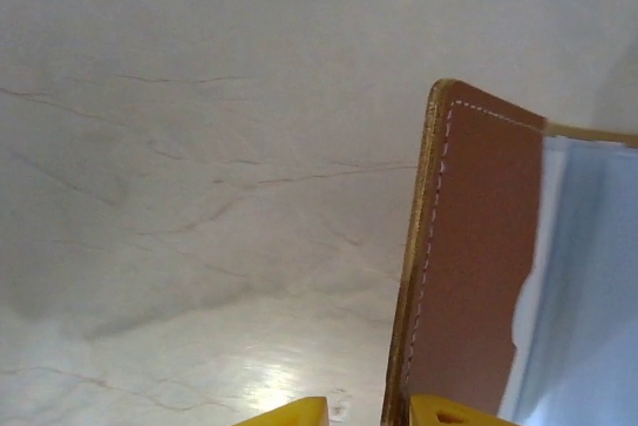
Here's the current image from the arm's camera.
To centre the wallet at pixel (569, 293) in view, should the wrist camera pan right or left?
right
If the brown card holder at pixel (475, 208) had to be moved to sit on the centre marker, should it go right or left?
left
